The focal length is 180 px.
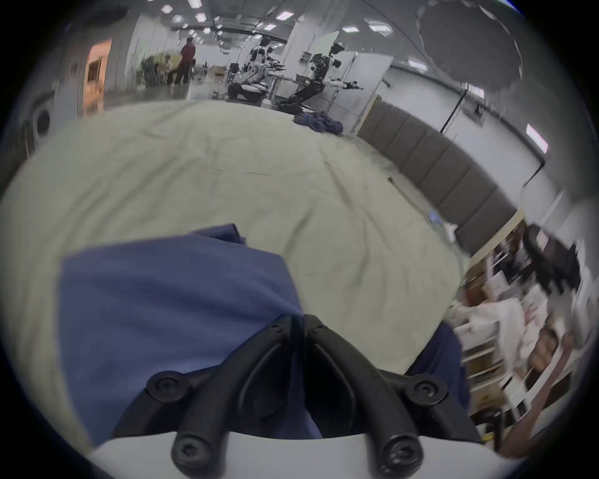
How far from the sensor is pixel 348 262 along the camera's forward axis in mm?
239

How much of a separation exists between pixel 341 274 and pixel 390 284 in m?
0.093

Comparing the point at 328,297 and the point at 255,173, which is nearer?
the point at 328,297

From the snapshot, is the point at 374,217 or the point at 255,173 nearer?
the point at 255,173

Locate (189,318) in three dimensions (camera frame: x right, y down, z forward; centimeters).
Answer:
(-8.4, 6.0, 11.0)

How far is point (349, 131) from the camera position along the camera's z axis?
2519 mm

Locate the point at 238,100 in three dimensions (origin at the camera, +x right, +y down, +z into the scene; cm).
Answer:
(-130.3, -300.0, 288.4)

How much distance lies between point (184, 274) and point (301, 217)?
179 mm

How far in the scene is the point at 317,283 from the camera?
19.7 cm

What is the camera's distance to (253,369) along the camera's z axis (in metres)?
0.061

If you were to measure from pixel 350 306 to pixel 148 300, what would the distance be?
204mm

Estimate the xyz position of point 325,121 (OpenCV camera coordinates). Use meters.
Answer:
(0.142, -0.647, 0.822)

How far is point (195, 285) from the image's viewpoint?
0.122 metres

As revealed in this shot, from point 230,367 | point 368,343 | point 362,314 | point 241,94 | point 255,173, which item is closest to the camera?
point 230,367

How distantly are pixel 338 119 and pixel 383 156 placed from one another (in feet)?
8.230

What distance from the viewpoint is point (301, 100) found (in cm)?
210.4

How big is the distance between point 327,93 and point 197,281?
14.015 ft

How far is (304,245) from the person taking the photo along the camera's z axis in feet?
0.747

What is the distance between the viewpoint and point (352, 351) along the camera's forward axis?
67mm

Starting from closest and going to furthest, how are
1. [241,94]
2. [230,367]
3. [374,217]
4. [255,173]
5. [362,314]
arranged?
[230,367], [362,314], [255,173], [374,217], [241,94]

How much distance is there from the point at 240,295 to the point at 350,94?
3.571m

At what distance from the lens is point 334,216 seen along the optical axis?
29.8 centimetres

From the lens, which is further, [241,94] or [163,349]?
[241,94]
